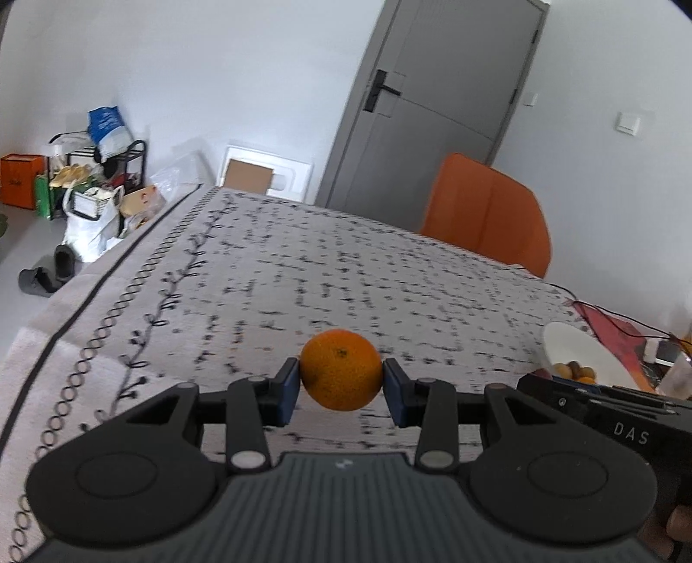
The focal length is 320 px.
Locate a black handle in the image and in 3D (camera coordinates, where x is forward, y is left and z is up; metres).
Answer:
(376, 90), at (1.370, -0.159, 0.980)

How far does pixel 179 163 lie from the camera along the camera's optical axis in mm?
1323

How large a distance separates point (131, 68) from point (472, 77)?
182.2 cm

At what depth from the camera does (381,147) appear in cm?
154.4

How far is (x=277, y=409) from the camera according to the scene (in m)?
0.097

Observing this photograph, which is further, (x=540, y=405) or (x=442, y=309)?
(x=442, y=309)

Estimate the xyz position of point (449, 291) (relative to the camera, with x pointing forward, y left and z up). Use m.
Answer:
(0.383, -0.130, -0.003)

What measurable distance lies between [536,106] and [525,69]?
0.960ft

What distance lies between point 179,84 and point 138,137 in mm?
375

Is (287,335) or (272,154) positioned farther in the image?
(272,154)

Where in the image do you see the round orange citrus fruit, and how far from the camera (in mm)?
(341, 369), 133 mm

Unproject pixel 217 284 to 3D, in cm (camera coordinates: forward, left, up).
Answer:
(26.0, 10.8, 0.4)

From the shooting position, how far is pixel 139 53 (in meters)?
1.075

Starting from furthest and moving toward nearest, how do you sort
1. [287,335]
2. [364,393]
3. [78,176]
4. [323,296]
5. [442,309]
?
[78,176]
[442,309]
[323,296]
[287,335]
[364,393]

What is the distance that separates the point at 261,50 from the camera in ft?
3.954

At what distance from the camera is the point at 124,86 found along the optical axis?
1.165m

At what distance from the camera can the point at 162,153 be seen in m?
1.429

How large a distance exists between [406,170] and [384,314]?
4.959 feet

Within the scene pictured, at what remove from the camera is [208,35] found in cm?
111.1
